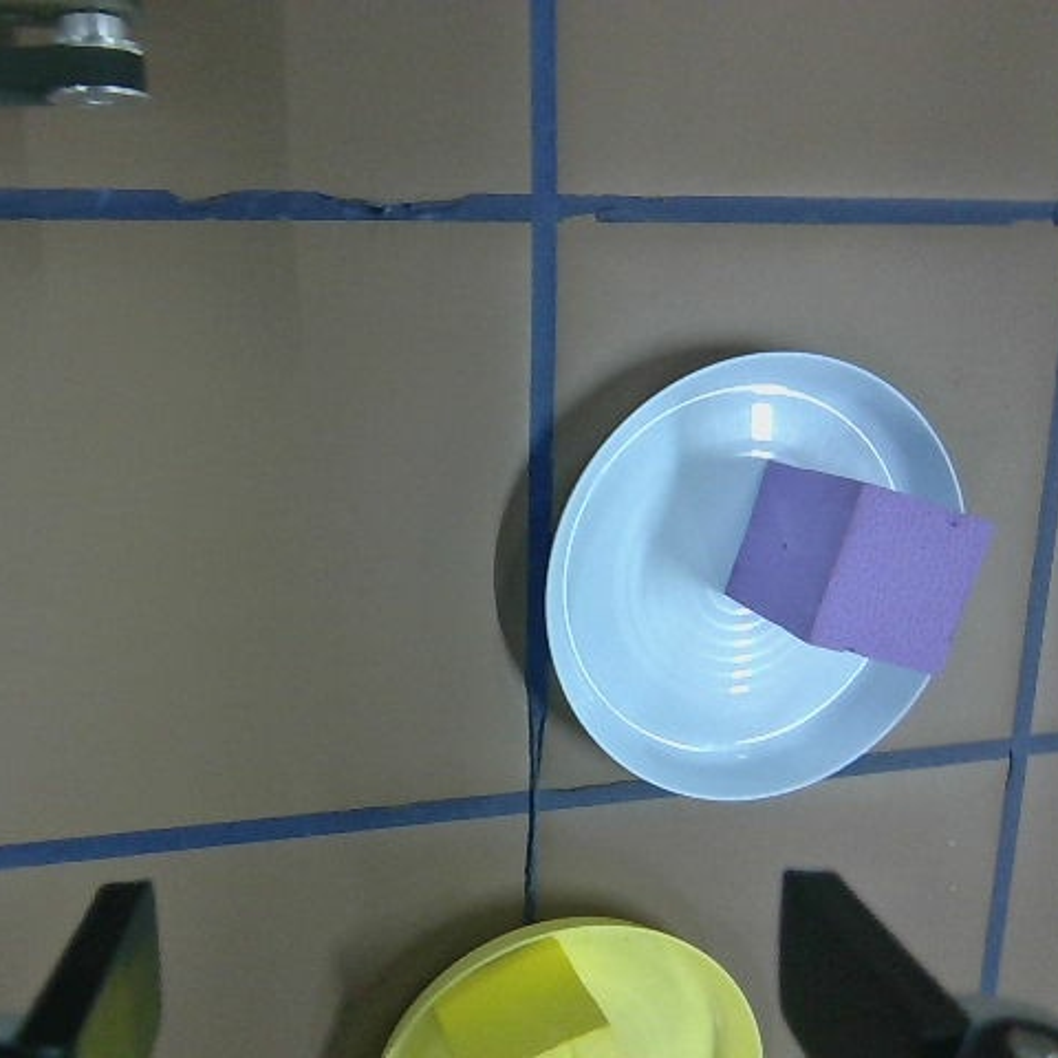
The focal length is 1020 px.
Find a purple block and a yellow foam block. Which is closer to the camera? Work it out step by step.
Purple block: pixel (862, 567), depth ≈ 35.7 cm
Yellow foam block: pixel (525, 1003), depth ≈ 41.1 cm
Compare the depths: 35.7 < 41.1
Closer to the camera: purple block
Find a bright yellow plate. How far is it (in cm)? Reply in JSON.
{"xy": [673, 1003], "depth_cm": 46.3}
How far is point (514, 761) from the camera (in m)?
0.43
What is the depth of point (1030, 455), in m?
0.44
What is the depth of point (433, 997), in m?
0.43
